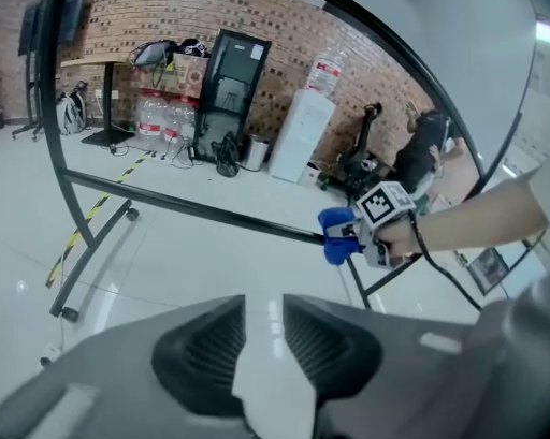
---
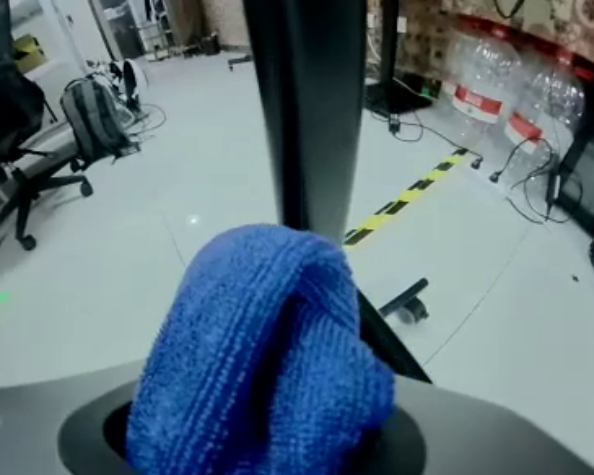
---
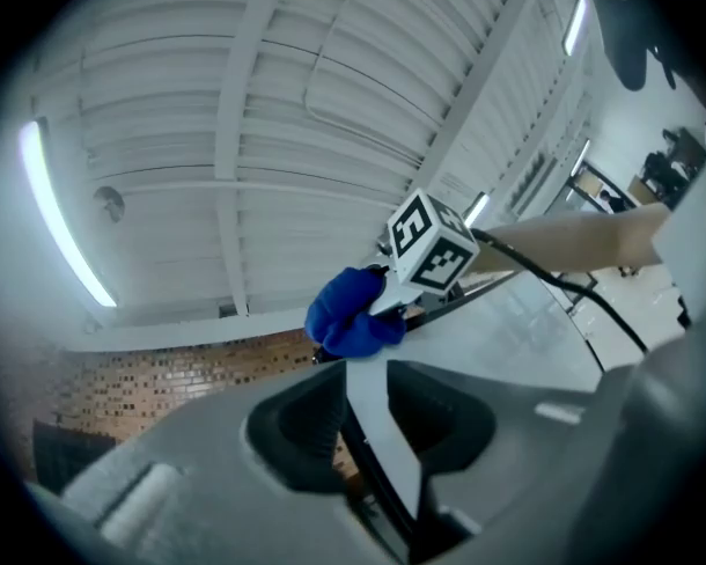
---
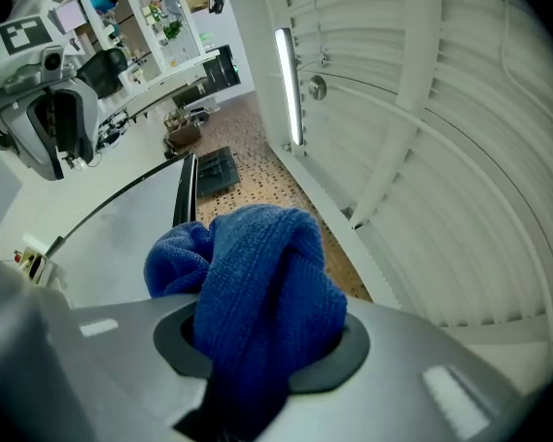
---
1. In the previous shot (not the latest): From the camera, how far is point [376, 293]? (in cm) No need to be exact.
23 cm
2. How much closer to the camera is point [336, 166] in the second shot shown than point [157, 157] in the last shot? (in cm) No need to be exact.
272 cm
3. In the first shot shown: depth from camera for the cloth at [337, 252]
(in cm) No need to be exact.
37 cm
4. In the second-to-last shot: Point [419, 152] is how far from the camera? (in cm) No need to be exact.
125 cm
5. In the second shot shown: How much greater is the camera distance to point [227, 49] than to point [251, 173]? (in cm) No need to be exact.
194 cm
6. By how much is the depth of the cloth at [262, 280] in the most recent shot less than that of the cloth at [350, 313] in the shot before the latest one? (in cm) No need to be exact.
15 cm
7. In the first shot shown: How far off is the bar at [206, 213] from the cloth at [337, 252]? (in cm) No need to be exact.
30 cm
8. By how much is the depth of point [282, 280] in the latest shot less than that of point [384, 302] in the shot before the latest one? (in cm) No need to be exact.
13 cm
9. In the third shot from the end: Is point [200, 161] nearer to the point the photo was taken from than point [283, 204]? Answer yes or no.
No
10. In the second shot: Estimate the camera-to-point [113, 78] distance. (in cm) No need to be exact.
131 cm
